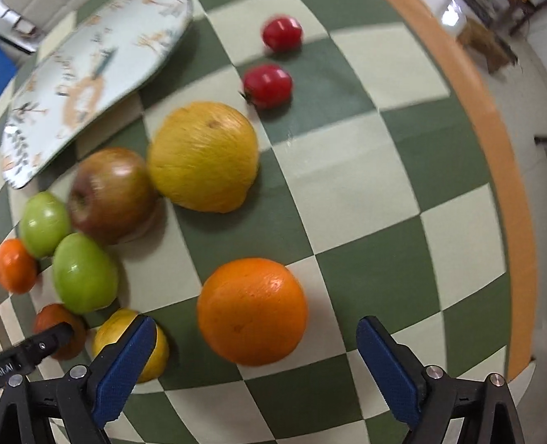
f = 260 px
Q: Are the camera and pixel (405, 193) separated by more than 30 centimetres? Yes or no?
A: No
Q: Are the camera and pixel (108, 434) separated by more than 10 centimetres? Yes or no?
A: Yes
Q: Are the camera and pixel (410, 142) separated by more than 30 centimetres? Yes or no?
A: No
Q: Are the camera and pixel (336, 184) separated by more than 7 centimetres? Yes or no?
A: Yes
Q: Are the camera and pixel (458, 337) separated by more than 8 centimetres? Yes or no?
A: Yes
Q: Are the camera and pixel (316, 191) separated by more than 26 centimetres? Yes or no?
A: No
